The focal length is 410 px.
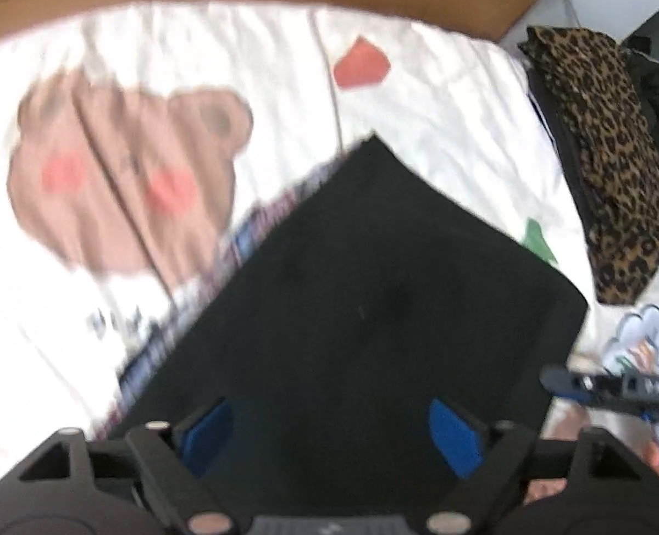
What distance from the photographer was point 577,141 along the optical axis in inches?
14.84

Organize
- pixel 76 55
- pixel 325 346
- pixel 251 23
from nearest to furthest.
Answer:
1. pixel 325 346
2. pixel 76 55
3. pixel 251 23

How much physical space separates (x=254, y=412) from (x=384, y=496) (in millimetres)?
98

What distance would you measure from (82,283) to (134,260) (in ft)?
0.13

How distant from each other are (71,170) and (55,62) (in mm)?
127

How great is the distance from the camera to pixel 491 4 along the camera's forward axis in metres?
0.39

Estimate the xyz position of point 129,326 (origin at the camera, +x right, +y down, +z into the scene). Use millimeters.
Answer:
(-124, 34, 229)

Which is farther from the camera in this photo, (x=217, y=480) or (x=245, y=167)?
(x=245, y=167)

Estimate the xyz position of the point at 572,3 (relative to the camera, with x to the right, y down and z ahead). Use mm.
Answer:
(316, -360, 380)

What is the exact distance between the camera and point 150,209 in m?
0.26

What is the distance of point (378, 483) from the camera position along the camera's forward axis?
22.1cm

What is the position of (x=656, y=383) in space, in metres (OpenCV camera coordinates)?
(0.226, 0.073, 0.204)

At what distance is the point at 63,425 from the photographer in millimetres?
196

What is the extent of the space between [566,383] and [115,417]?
11.99 inches

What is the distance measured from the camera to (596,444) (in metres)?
0.07

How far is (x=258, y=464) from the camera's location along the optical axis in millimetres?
201

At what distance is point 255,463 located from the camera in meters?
0.20

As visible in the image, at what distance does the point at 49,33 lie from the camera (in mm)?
275

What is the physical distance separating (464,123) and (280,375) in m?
0.31

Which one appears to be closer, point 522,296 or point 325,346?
point 325,346

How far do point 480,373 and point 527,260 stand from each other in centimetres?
10.5

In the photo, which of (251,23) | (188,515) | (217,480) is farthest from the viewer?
(251,23)
